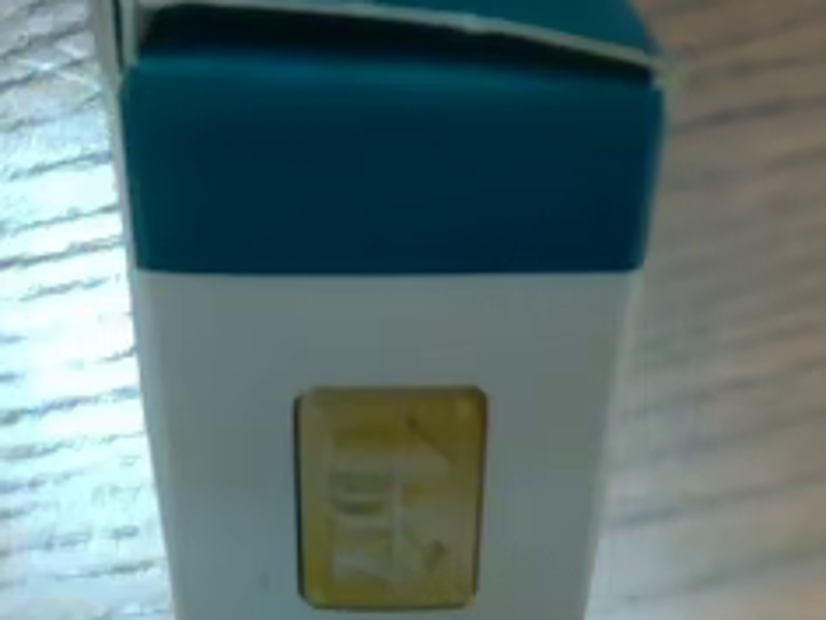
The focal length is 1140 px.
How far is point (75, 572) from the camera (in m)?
0.159
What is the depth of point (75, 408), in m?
0.145
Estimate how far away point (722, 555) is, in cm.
15.6
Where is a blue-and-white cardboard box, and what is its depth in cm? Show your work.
Pixel: (376, 43)
Opposite edges: (133, 293), (647, 223)
Size in the image = sqrt((647 - 133)**2 + (293 - 223)**2) = 519 px
Real size ~ 2.0 cm
Distance = focal length * real size / size in the image = 1140 * 2.0 / 519 = 4.4 cm
